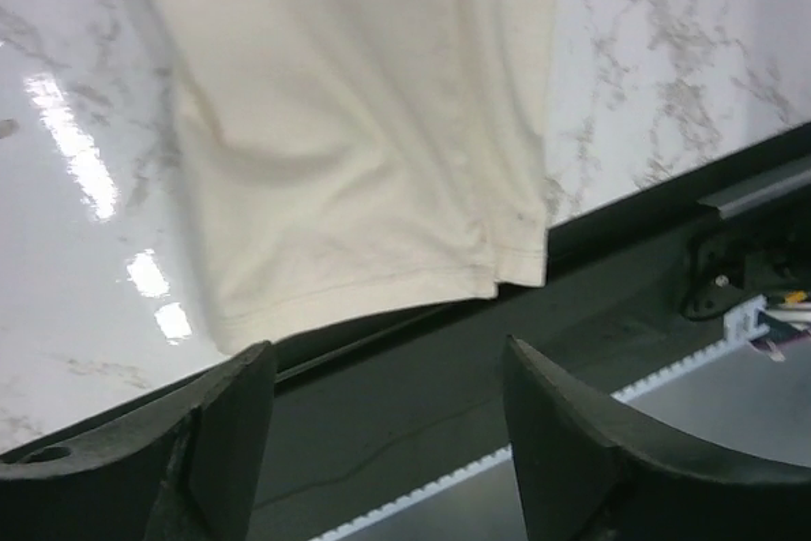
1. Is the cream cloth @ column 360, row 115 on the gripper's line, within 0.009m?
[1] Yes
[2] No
[2]
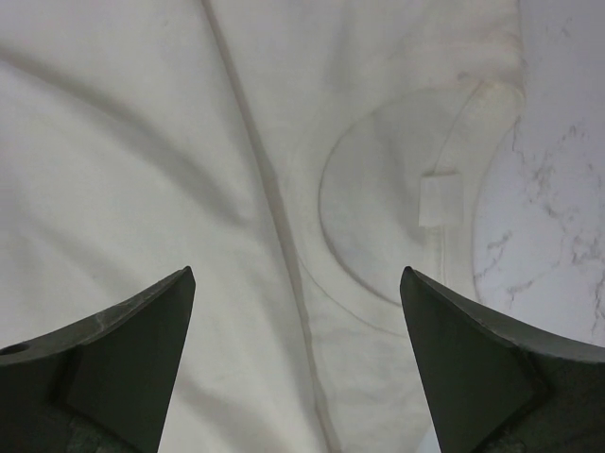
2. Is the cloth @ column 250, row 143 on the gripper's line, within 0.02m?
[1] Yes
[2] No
[2]
